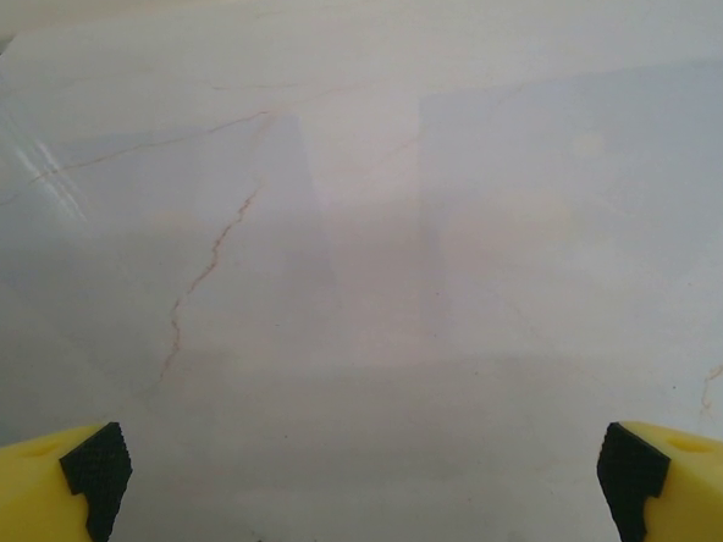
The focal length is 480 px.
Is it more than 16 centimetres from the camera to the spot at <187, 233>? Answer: Yep
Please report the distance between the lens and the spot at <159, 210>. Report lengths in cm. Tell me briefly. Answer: 22.8 centimetres or so.
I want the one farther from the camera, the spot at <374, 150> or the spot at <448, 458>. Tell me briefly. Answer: The spot at <374, 150>, it's more distant.
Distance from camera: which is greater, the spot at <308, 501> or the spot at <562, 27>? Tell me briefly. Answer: I think the spot at <562, 27>.
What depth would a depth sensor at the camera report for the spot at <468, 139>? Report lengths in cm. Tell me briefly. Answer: Approximately 23.7 centimetres.
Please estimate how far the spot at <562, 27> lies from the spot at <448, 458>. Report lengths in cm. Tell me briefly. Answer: Approximately 26.8 centimetres.
